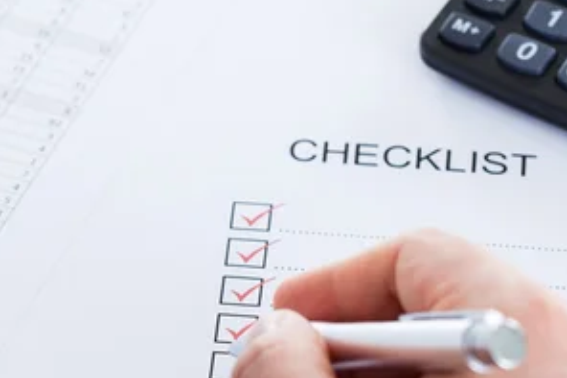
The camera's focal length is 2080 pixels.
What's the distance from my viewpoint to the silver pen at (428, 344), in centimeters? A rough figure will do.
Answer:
approximately 48cm
